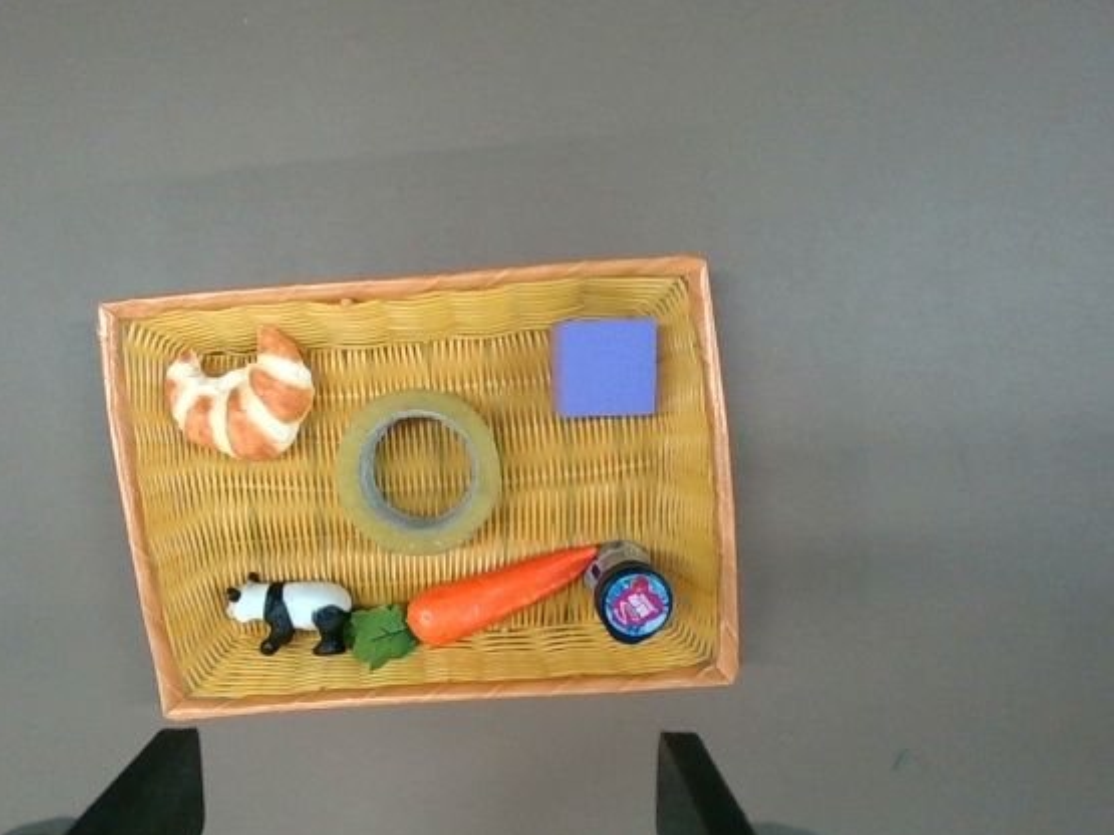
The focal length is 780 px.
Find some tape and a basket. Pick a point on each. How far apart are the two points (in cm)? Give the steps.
Tape: at (398, 530), depth ≈ 52.3 cm
Basket: at (211, 516), depth ≈ 57.0 cm
Difference across the image ≈ 14.2 cm
Depth difference = 57.0 - 52.3 = 4.7 cm
Straight-line distance = sqrt(difference across the image^2 + depth difference^2) = sqrt(14.2^2 + 4.7^2) = 15.0 cm
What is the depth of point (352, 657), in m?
0.554
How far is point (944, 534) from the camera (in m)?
0.572
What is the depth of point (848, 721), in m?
0.591
